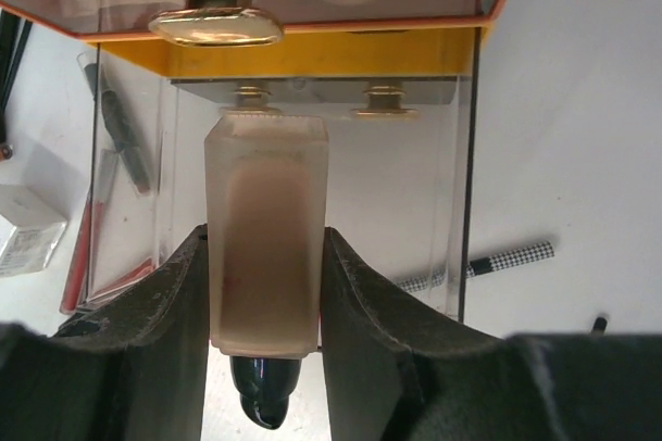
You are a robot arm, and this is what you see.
(1) Find the true width of the frosted square beige foundation bottle at pixel 266,148. Tell me briefly.
Solution: Close to 3 centimetres.
(2) Figure out the length of the frosted square beige foundation bottle at pixel 266,148. Tell me briefly.
Solution: 7 centimetres.
(3) Estimate the real-world distance between the small white box at pixel 4,228 and the frosted square beige foundation bottle at pixel 266,148. Tell me briefly.
Solution: ~28 centimetres
